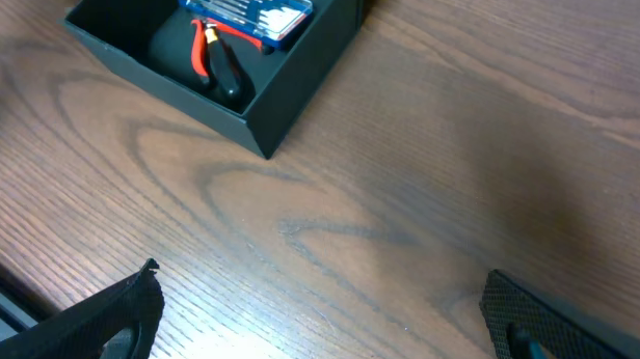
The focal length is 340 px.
how far away is the spot at (x=283, y=219) from the camera in this shot
[cm] Round it.

30

camera to the spot at (x=85, y=270) distance pls
[cm] Round it.

29

Depth to the spot at (x=313, y=180), please. [cm] Round it.

31

does the spot at (x=381, y=114) sit further than 40 cm away from the lens

nope

Estimate depth: the spot at (x=181, y=113). [cm] Round it.

34

Depth reading at the spot at (x=318, y=216)? [cm] Round it.

30

Judge whether the spot at (x=611, y=112) lies more than 16 cm away from the camera.

yep

What's the straight distance from the spot at (x=283, y=219) over to the spot at (x=381, y=114)? [cm] Round it.

14

